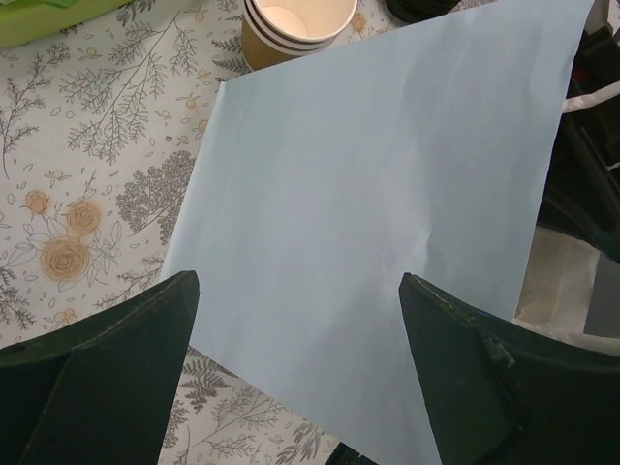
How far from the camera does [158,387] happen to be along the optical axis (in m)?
0.111

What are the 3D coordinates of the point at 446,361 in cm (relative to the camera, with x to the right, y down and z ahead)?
(3.9, 3.5, 10.4)

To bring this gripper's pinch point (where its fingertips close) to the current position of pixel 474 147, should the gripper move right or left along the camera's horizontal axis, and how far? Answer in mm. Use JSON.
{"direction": "right", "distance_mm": 76}

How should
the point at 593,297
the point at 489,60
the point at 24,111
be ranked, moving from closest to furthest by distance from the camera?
the point at 489,60, the point at 24,111, the point at 593,297

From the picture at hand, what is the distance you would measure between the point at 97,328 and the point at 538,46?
183 mm

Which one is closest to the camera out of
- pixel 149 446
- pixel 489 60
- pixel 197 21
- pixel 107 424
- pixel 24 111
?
pixel 107 424

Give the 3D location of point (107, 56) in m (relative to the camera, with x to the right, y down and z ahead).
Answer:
(-0.182, -0.167, 0.350)

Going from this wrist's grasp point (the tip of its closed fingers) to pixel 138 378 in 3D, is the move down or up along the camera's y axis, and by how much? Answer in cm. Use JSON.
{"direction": "down", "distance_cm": 1.9}

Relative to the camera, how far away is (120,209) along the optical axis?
0.352 meters

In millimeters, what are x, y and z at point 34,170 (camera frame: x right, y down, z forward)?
(-237, -58, 332)

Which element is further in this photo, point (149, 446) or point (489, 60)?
point (489, 60)

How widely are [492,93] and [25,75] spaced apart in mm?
376

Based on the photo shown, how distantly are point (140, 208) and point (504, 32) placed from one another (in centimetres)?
31.5

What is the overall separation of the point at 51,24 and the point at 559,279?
1.464 feet

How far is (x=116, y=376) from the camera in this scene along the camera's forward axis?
8.6cm

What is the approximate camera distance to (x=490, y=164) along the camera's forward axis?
0.516ft

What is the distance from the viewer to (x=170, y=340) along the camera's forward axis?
120mm

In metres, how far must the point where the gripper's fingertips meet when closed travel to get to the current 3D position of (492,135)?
0.102

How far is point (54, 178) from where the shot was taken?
13.25 inches

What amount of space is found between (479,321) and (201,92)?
0.355 meters

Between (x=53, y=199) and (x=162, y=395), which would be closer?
(x=162, y=395)

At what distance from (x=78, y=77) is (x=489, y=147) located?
354mm

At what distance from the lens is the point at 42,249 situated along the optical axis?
0.333 m

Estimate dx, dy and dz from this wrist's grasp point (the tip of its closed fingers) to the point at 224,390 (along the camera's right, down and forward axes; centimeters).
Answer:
(-7.7, 13.6, 22.8)

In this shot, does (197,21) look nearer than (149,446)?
No

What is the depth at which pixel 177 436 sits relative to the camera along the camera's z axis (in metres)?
0.364

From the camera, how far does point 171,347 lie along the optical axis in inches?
4.78
